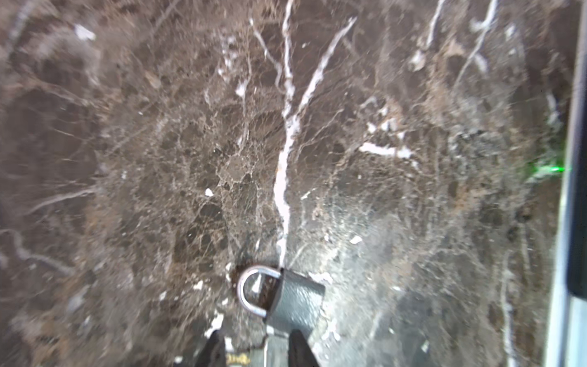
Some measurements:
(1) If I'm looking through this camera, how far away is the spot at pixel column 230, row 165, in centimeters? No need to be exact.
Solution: 17 centimeters
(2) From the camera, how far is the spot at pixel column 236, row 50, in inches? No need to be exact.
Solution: 7 inches
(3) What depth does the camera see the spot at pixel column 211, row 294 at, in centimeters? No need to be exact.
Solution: 16 centimeters
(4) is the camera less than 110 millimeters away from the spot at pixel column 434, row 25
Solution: Nope
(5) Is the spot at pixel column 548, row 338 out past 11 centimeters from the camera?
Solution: Yep
